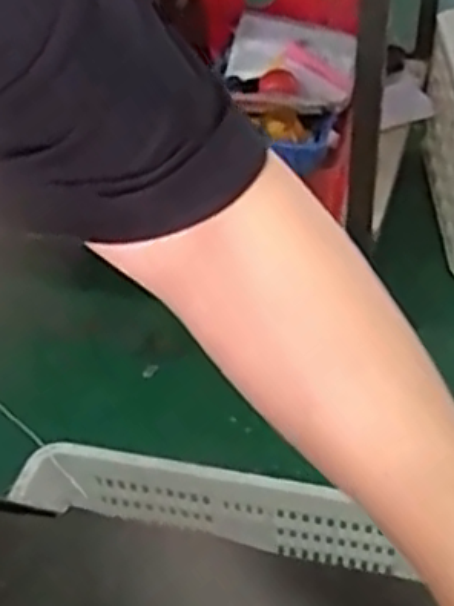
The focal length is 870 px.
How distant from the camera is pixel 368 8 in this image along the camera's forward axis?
1.227 metres

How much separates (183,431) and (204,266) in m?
1.201

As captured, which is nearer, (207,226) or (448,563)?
(448,563)

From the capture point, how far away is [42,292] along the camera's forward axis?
173.8 cm

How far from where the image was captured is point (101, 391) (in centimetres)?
157.9

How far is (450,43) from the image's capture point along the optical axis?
5.996ft

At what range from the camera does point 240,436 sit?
4.871 ft

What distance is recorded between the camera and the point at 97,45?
1.018 feet

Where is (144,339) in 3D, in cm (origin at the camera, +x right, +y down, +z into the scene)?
(-15.6, 7.5, 169.5)

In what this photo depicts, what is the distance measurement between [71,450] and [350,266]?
2.600 feet

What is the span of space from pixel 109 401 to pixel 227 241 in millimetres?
1254

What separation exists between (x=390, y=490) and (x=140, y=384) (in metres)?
1.310

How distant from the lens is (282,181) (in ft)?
1.200

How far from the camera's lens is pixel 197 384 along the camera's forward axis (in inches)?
63.00

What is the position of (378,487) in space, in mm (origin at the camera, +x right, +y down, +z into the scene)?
(57, 70, 321)

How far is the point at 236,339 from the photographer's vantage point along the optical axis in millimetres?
363

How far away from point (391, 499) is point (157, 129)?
0.524 feet

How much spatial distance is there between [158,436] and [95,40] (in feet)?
4.125

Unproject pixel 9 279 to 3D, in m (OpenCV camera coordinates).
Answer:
(-0.410, -0.036, 1.729)

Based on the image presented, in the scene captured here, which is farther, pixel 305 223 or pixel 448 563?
pixel 305 223
